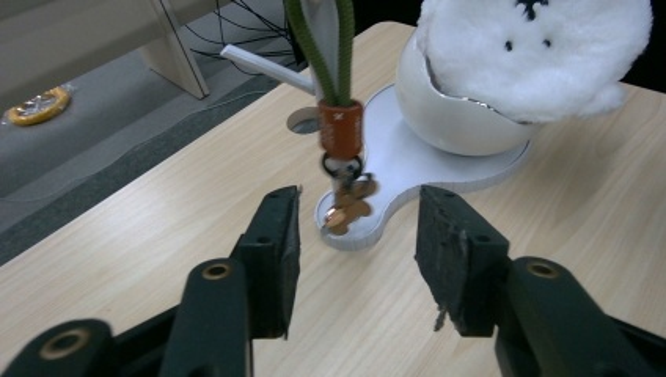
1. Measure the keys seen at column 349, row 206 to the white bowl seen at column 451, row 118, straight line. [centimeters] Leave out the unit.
10.1
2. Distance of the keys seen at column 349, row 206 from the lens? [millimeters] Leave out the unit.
240
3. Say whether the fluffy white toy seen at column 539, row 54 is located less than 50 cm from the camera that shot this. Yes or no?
yes
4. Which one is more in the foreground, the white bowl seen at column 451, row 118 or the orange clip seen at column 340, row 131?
orange clip
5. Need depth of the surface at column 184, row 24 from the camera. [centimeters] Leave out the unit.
140.2
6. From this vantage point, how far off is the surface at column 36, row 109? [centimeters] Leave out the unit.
168.6
